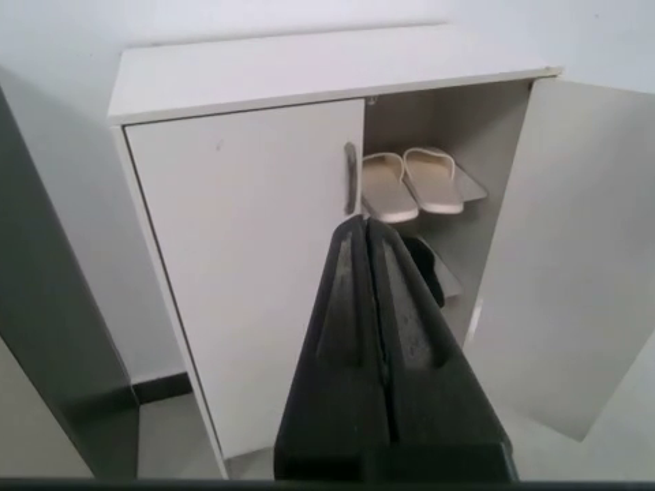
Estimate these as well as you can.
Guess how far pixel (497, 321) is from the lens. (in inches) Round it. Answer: 30 inches, roughly.
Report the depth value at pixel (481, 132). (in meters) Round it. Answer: 0.68 meters from the camera.
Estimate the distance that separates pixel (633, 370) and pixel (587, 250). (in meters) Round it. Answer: Straight line: 0.67 meters.
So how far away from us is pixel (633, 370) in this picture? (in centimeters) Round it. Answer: It's roughly 109 centimeters from the lens.
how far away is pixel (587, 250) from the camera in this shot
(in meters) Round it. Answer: Around 0.63 meters.
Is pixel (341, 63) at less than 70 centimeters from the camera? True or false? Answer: true
